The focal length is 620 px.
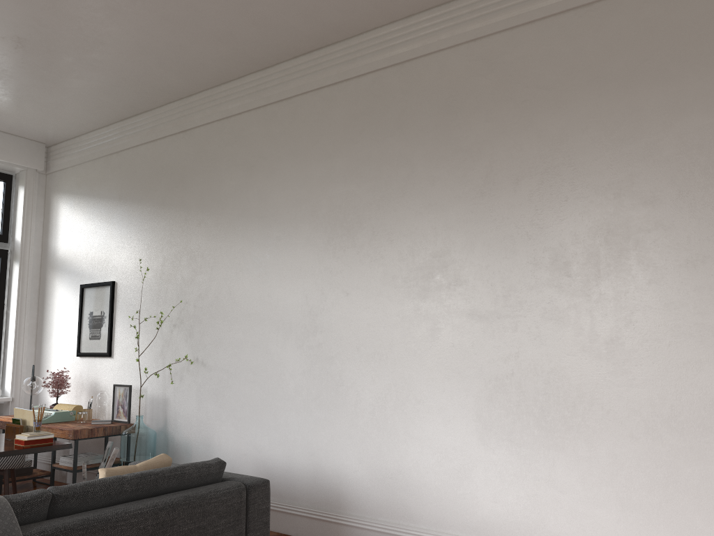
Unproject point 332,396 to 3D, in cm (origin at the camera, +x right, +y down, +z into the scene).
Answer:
(-19, 90, 483)

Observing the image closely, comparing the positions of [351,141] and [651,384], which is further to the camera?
[351,141]

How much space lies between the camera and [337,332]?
4864mm

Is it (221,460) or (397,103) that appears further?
(397,103)

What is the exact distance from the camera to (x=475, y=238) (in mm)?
4248

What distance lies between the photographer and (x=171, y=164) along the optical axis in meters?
6.32

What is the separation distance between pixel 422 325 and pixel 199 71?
10.5 ft

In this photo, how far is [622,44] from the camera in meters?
3.80

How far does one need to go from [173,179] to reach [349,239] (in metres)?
2.37

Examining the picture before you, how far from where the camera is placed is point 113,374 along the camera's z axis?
258 inches

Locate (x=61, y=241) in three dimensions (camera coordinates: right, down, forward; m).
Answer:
(-3.56, -0.48, 7.43)

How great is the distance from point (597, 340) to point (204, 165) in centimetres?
400

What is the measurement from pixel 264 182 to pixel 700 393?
12.3ft

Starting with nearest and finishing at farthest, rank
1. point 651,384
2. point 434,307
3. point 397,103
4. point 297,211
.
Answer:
point 651,384
point 434,307
point 397,103
point 297,211

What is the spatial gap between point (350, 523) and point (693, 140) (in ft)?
11.3

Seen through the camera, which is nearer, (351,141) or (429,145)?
(429,145)

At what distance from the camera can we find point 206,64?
18.2ft

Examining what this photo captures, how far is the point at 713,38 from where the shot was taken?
11.5ft

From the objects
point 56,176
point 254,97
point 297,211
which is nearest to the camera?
point 297,211

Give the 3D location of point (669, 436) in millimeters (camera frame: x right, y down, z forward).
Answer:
(1742, 863, 3444)

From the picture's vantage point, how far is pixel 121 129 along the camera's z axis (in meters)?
6.85

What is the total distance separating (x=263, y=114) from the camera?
5.59 metres

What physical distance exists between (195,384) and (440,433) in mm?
2578
